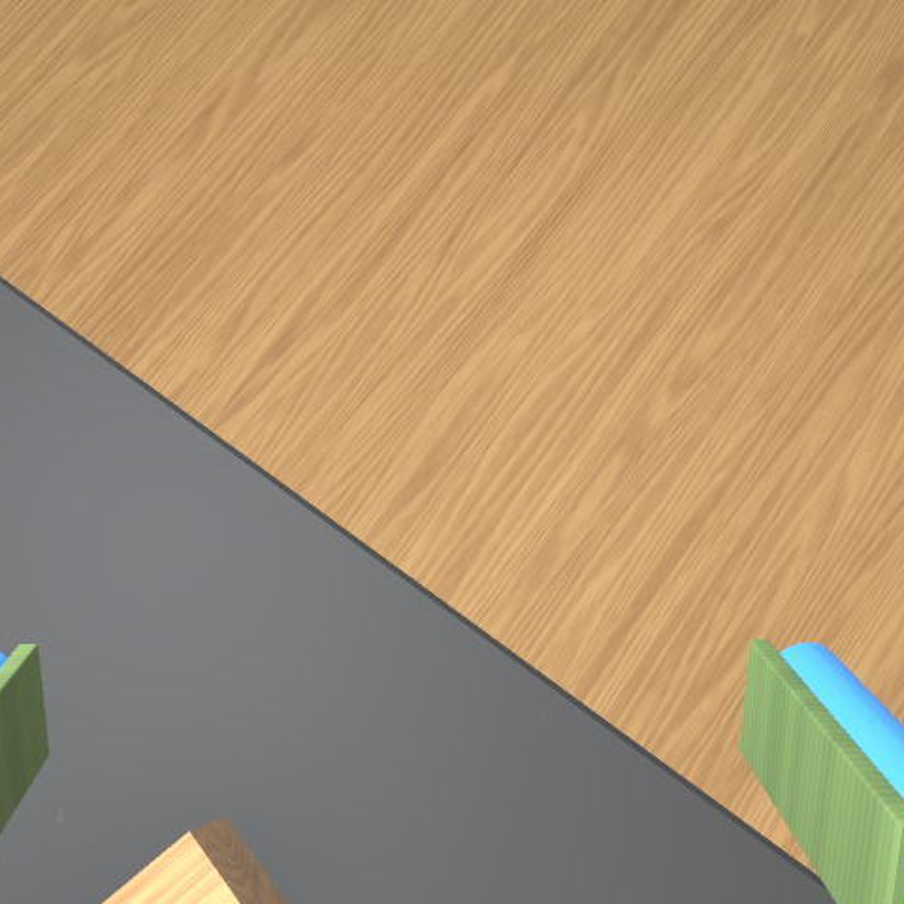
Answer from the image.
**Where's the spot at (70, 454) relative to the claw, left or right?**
left

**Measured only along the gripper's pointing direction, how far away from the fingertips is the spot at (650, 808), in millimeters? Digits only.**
123

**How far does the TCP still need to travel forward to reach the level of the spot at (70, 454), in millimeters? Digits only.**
181

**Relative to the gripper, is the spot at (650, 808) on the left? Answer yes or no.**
no

